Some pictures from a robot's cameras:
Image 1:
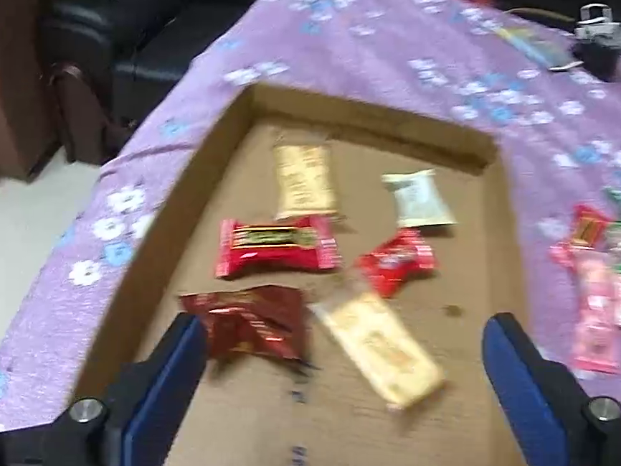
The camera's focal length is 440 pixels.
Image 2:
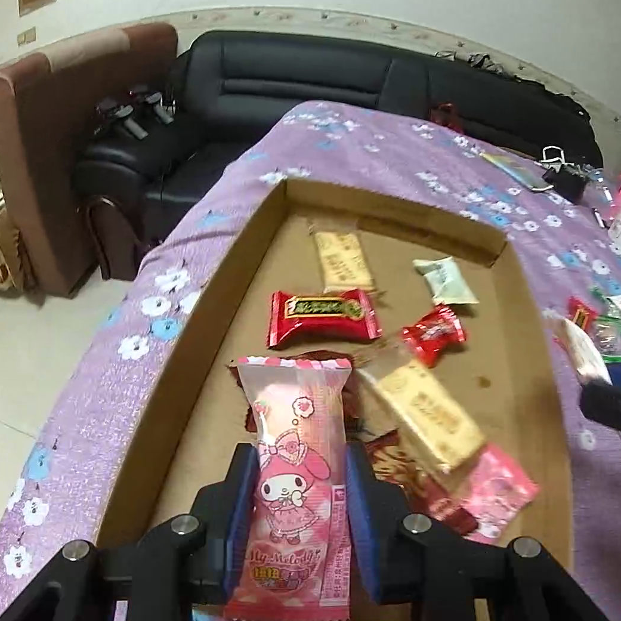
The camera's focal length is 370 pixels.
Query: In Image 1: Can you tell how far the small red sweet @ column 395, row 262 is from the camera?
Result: 25 centimetres
